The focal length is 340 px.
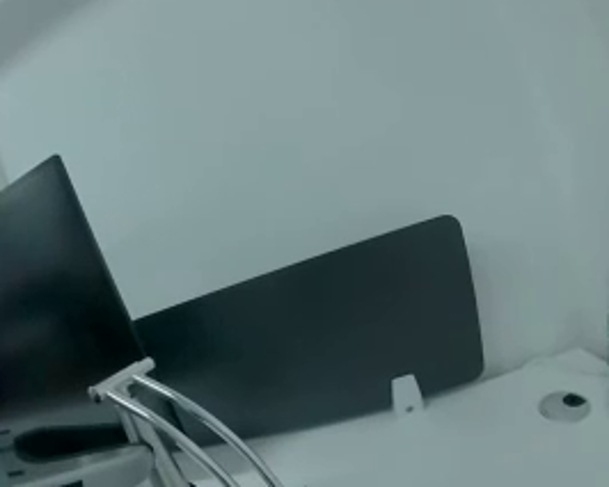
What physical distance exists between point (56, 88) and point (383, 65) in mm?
515

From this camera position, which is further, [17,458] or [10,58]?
[10,58]

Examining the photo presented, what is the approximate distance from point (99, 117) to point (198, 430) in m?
0.533

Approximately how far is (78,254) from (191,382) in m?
0.262

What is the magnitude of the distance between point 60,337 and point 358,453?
398mm

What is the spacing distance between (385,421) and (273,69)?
0.521 meters

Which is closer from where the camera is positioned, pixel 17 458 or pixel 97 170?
pixel 17 458

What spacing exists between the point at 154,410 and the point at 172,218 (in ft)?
0.947

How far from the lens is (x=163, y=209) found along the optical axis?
0.500 meters

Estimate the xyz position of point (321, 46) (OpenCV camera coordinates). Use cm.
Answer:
(3.5, -28.2, 50.1)

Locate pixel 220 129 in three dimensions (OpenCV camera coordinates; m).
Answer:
(-0.114, -0.169, 0.499)

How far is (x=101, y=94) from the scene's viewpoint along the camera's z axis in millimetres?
489

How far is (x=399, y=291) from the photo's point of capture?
46.5 cm

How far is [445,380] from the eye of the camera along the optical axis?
1.562 feet

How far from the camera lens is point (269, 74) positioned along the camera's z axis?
499 millimetres

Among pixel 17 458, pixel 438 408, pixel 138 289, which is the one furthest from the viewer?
pixel 138 289

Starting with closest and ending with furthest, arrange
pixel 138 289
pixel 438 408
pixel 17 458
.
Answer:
pixel 17 458
pixel 438 408
pixel 138 289

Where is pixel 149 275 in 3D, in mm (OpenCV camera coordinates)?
(-238, 45, 504)

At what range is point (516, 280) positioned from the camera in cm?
52.4

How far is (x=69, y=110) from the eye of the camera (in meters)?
0.487

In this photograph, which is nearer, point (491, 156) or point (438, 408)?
point (438, 408)

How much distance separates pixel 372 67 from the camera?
0.505 m

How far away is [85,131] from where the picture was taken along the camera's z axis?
0.490m
